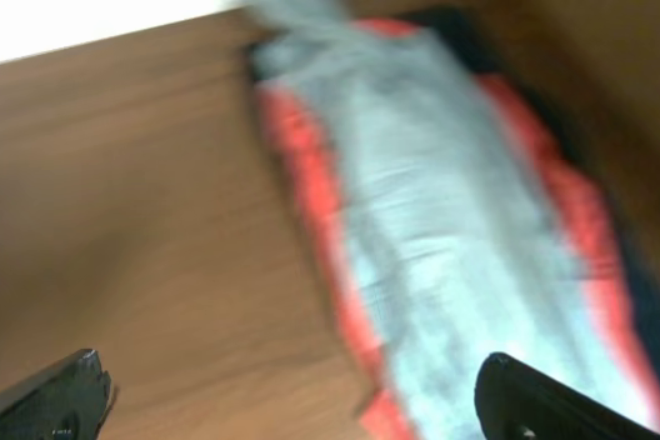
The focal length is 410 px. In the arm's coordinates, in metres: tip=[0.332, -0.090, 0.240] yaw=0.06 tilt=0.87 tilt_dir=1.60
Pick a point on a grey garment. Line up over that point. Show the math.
Grey garment: at (464, 264)
Going straight down, the gripper lands at: (279, 402)
Error right in the image ≈ 0.144 m
Error up in the image ≈ 0.101 m
Image right, in the arm's axes = (cos(yaw), sin(yaw)) = (cos(0.06), sin(0.06)) = (0.998, 0.060)
Image up, in the arm's axes = (-sin(yaw), cos(yaw)) = (-0.060, 0.998)
Move = error right × image right + error up × image up = 0.144 × (0.998, 0.060) + 0.101 × (-0.060, 0.998) = (0.138, 0.109) m
Target = tip + move = (0.332, -0.090) + (0.138, 0.109) = (0.470, 0.019) m
Distance to move = √(0.138² + 0.109²) = 0.176 m
Lined up before moving (within 0.02 m)? 0.176 ≥ 0.02, so no
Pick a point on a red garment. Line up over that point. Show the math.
Red garment: at (298, 135)
Going straight down, the gripper lands at: (279, 402)
Error right in the image ≈ 0.012 m
Error up in the image ≈ 0.234 m
Image right, in the arm's axes = (cos(yaw), sin(yaw)) = (cos(0.06), sin(0.06)) = (0.998, 0.060)
Image up, in the arm's axes = (-sin(yaw), cos(yaw)) = (-0.060, 0.998)
Move = error right × image right + error up × image up = 0.012 × (0.998, 0.060) + 0.234 × (-0.060, 0.998) = (-0.002, 0.234) m
Target = tip + move = (0.332, -0.090) + (-0.002, 0.234) = (0.330, 0.144) m
Distance to move = √((-0.002)² + 0.234²) = 0.234 m
Lined up before moving (within 0.02 m)? 0.234 ≥ 0.02, so no
